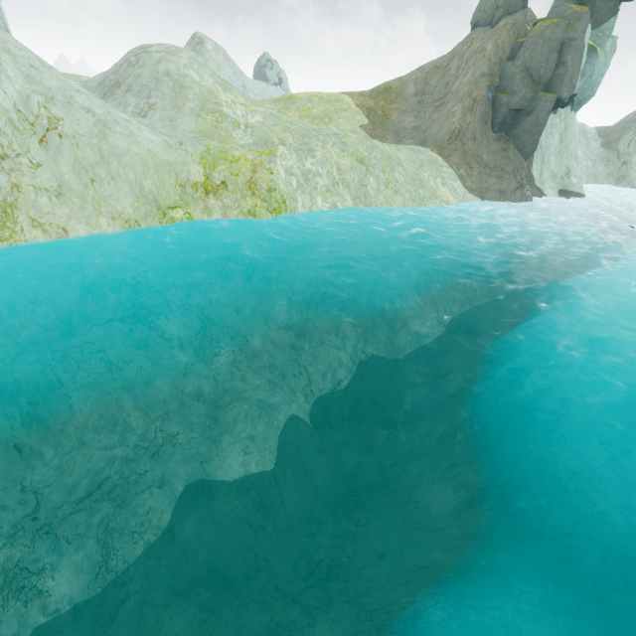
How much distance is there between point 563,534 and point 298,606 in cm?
788

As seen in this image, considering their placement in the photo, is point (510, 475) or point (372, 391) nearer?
point (510, 475)

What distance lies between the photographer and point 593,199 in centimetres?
4512

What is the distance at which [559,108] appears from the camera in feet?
106

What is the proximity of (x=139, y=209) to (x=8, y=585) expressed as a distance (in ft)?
47.1

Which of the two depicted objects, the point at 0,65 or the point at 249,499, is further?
the point at 0,65

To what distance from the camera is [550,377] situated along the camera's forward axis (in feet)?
37.5

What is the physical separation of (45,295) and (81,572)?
939 centimetres

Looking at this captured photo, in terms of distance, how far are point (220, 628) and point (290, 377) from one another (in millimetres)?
8936

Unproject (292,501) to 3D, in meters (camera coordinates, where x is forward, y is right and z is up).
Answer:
(13.22, -1.05, -7.62)

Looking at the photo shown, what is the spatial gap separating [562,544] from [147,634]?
11.0 m

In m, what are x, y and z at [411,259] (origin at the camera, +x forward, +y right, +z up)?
(21.08, 6.22, 3.85)

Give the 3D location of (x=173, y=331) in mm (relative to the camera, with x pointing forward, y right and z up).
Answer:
(13523, -6149, -571)

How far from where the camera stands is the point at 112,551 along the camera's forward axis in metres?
9.56

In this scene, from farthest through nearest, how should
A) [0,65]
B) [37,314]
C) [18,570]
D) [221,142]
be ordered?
[221,142] → [0,65] → [37,314] → [18,570]

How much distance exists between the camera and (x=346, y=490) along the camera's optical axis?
1502 centimetres

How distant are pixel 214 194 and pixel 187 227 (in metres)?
2.74

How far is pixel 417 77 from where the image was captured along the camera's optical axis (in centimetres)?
3609

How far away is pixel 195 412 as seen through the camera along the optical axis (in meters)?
12.7

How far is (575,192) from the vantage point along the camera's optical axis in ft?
111

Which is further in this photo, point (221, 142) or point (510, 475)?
point (221, 142)

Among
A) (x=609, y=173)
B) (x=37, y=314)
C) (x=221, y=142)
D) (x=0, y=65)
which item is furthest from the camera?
(x=609, y=173)

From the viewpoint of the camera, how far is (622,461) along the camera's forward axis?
834 centimetres
